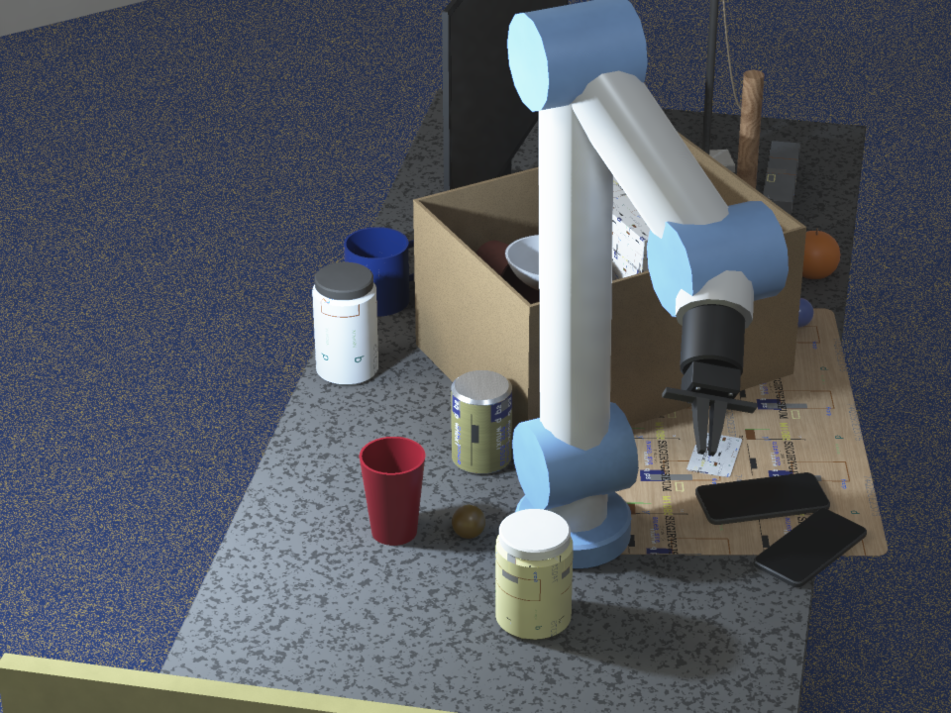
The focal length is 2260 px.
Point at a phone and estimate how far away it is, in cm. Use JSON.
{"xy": [809, 548], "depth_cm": 263.2}
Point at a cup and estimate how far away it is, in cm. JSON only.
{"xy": [392, 487], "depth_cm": 259.5}
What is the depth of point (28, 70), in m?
5.162
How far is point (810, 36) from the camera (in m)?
5.313
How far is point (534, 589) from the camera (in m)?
2.463
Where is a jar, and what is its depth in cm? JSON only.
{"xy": [346, 324], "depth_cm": 288.0}
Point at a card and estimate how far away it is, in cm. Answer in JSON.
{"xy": [720, 459], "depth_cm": 279.4}
